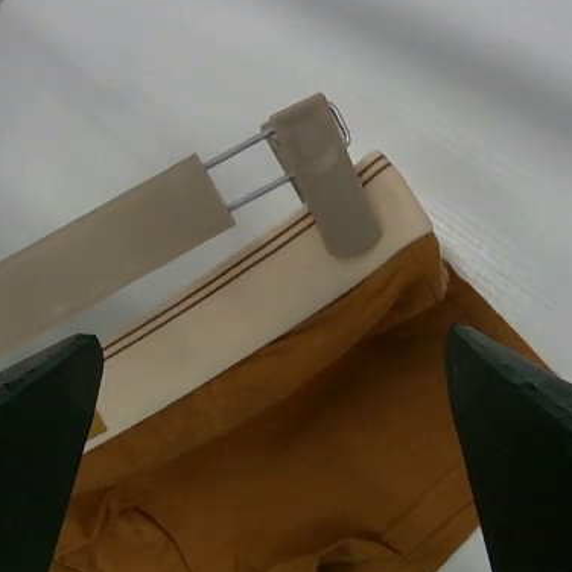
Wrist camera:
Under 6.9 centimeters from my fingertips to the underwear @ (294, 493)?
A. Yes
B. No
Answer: B. No
